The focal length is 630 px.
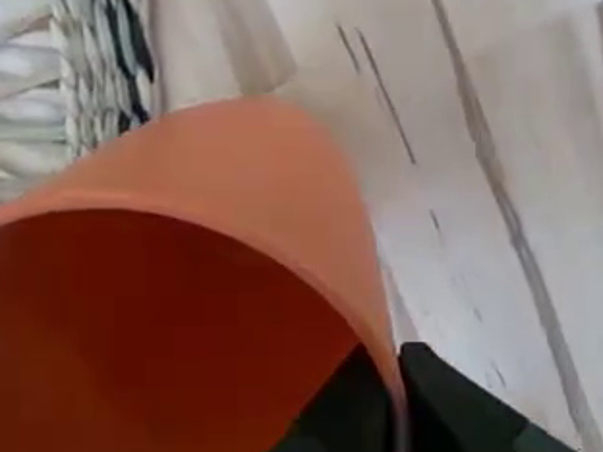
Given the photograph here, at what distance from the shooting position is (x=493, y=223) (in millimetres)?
194

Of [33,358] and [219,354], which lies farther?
[219,354]

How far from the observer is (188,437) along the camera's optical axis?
0.132 m

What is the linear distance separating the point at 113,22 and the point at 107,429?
11.9 cm

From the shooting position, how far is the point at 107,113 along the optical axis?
19.9cm

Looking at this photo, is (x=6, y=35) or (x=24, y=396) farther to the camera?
(x=6, y=35)

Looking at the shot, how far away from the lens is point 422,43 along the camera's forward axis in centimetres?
18.0

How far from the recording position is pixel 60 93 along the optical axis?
0.657ft

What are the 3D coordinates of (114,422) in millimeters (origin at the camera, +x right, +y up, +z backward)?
(-38, -40, -128)

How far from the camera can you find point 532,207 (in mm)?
190

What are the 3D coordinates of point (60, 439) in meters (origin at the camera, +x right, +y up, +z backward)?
(-0.045, -0.040, -0.118)

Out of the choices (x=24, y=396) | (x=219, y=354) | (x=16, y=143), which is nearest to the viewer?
(x=24, y=396)

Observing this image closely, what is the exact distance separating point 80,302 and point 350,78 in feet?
0.326

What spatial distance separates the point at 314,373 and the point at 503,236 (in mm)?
86

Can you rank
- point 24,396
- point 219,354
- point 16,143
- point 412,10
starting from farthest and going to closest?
point 16,143 > point 412,10 > point 219,354 > point 24,396

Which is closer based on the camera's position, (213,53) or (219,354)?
(219,354)

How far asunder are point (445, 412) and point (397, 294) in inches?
5.20

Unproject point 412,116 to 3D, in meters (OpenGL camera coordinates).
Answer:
(0.033, 0.032, -0.187)

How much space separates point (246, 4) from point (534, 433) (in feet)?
0.490

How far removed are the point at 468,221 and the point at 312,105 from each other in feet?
0.196

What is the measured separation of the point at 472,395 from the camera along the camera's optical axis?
81 millimetres

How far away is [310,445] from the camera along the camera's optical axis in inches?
2.67

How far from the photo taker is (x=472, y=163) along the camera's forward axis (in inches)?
7.44
